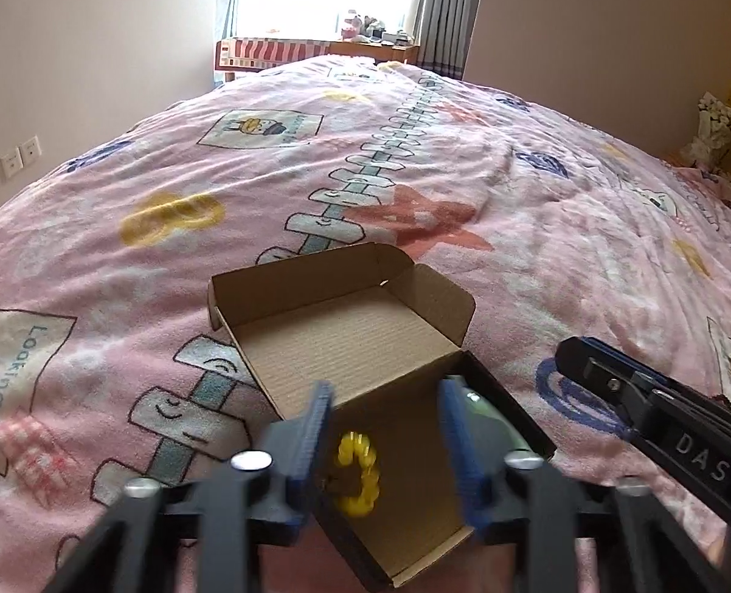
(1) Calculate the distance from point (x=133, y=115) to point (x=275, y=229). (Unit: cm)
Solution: 156.8 cm
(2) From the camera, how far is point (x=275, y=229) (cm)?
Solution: 38.7 cm
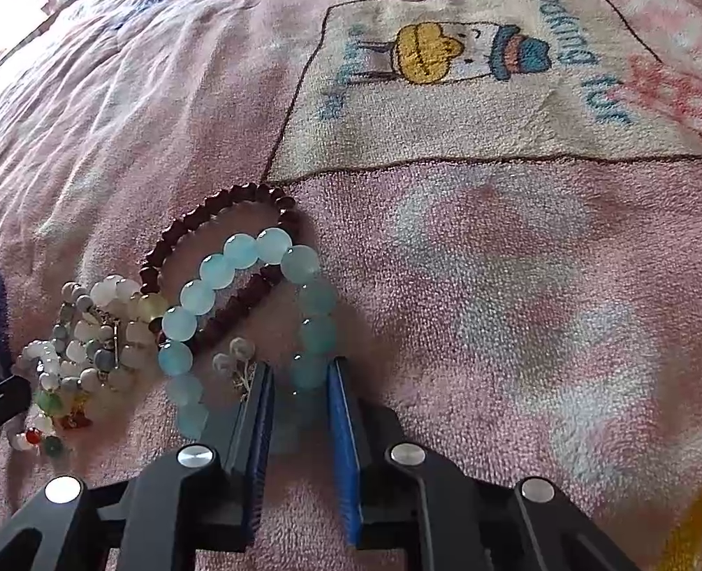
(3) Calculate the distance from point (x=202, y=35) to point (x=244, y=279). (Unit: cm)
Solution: 26.3 cm
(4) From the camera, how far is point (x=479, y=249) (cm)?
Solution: 12.4 cm
